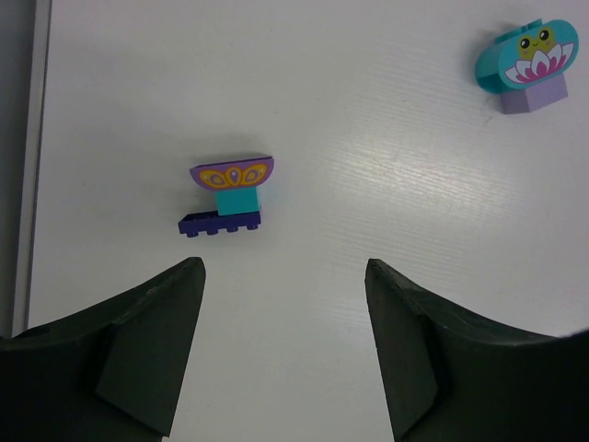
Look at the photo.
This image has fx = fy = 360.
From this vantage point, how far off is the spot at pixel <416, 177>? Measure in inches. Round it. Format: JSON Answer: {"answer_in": 12}
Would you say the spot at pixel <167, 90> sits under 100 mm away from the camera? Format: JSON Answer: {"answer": false}
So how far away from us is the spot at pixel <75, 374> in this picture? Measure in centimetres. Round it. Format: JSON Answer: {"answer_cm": 7}
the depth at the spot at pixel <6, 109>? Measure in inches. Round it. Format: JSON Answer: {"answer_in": 12}
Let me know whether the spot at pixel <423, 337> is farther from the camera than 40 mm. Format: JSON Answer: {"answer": true}
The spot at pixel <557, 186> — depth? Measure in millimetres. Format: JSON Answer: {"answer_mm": 317}
